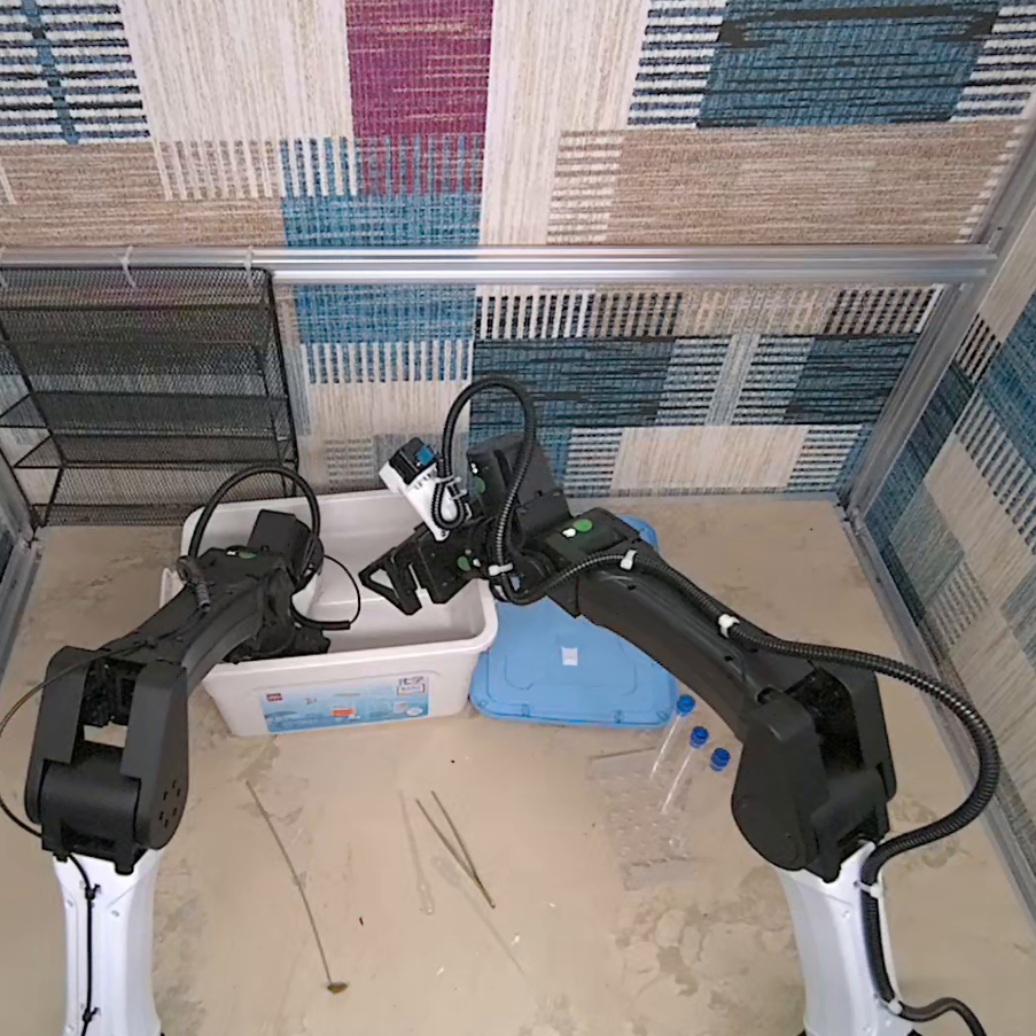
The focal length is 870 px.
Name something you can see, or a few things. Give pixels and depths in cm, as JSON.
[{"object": "metal tweezers", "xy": [468, 865], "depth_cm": 90.1}, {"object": "black wire mesh shelf", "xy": [98, 384], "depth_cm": 110.9}]
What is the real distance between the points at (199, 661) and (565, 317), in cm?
66.0
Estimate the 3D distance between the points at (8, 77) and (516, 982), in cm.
98.7
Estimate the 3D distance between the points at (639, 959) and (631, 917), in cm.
3.9
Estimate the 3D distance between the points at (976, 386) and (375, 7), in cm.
79.3
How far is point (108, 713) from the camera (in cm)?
61.4
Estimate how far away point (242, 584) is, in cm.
73.4
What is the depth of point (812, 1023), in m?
0.664
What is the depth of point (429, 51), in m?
0.818
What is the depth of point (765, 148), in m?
0.909
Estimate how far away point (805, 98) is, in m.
0.867
